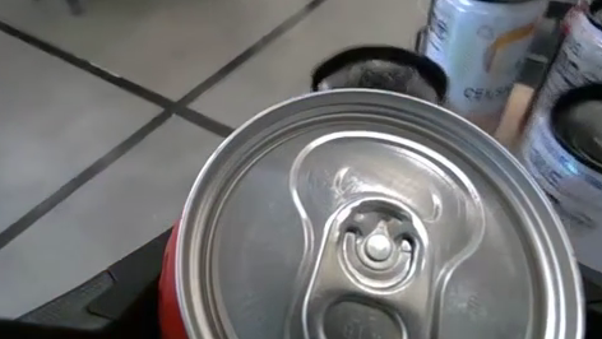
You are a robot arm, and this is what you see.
Where along the depth axis is pixel (95,29), counting from the camera (m)? A rough figure will do.
2.7 m

Pixel (3,255) is how far from the camera (m)? A rough figure will do.
1.5 m

is pixel (365,114) closer than 0.03 m to the camera
no

hey which is further back, pixel (44,114) or pixel (174,4)
pixel (174,4)

Pixel (351,9) is how far from the camera (m)? A rough figure will do.
2.8 m

